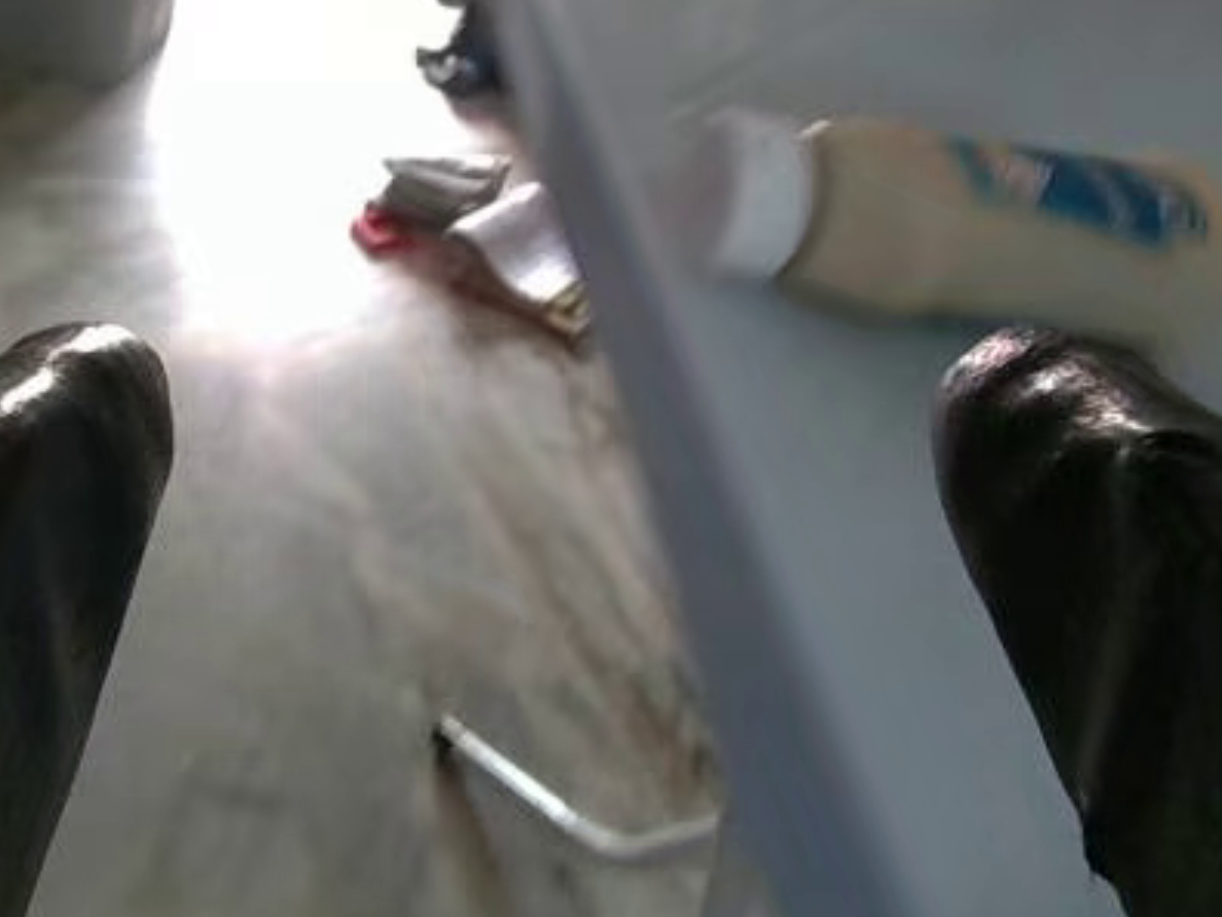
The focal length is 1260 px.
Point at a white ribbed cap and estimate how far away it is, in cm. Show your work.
Pixel: (751, 165)
Opposite edges: (746, 112), (746, 276)
Span in the image = 276 − 112 = 164 px
Real span ≈ 4.2 cm
Depth = focal length × real span / span in the image = 1260 × 4.2 / 164 = 32.3 cm
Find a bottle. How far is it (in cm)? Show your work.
Pixel: (859, 211)
Opposite edges: (955, 316), (980, 139)
Span in the image = √((980 − 955)² + (316 − 139)²) = 179 px
Real span ≈ 4.7 cm
Depth = focal length × real span / span in the image = 1260 × 4.7 / 179 = 33.1 cm
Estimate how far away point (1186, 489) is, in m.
0.07
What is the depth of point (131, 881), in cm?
89.2
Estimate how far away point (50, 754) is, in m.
0.08
